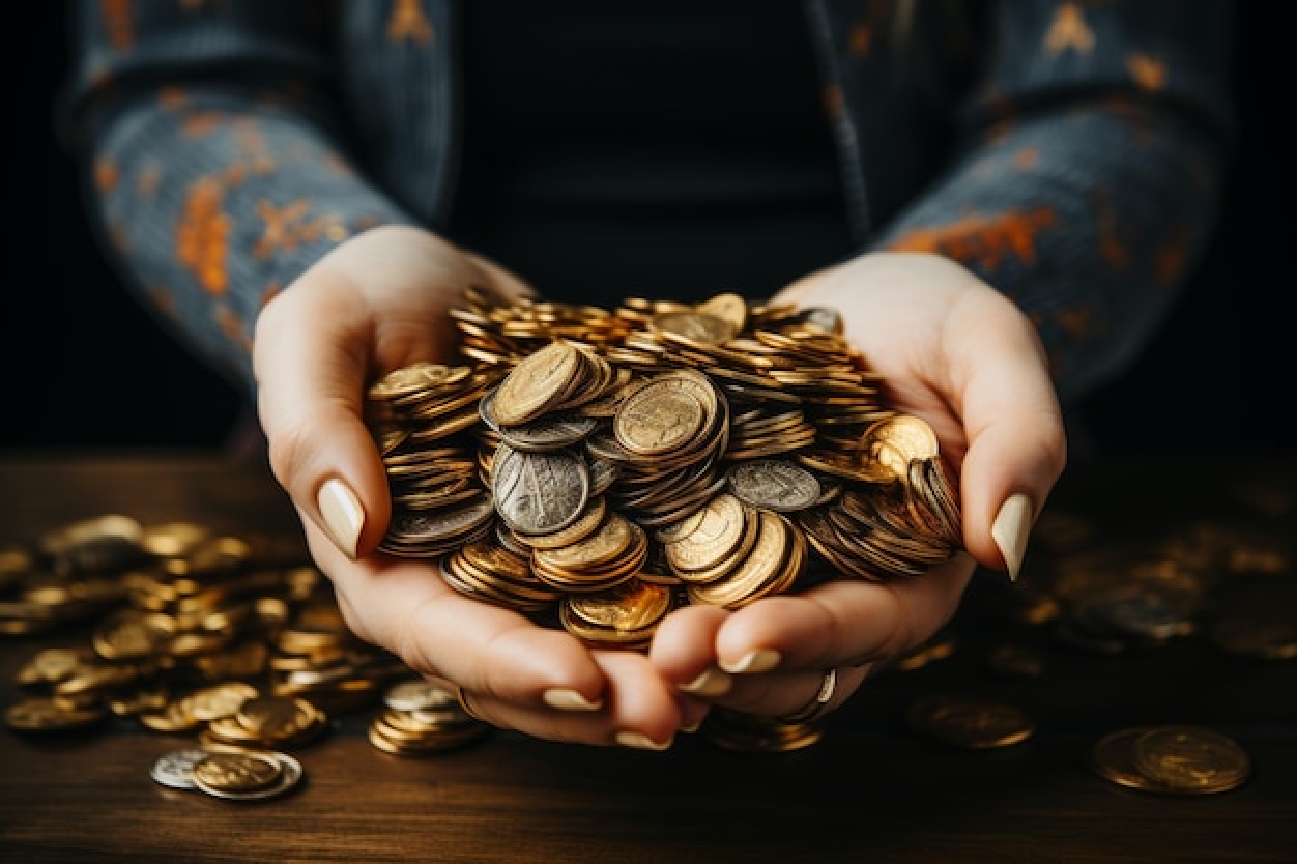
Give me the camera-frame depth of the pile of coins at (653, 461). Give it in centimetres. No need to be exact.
51 centimetres
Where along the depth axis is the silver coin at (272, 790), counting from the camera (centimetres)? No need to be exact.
50 centimetres
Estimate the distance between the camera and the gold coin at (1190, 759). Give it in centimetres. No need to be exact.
51 centimetres
